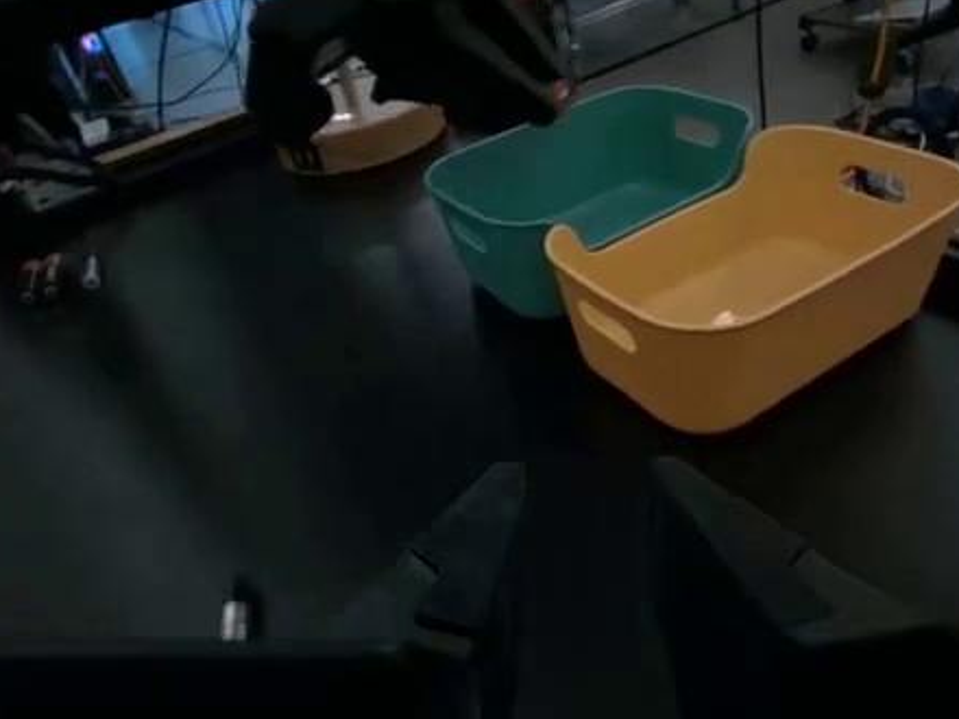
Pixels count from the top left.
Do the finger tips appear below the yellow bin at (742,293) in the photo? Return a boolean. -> True.
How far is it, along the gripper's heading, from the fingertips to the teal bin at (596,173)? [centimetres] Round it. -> Roughly 35 cm.
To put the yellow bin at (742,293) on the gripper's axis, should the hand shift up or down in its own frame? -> Down.
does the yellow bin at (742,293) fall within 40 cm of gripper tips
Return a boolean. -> True
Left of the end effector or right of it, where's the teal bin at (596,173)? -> Right.
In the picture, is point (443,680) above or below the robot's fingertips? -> Below.
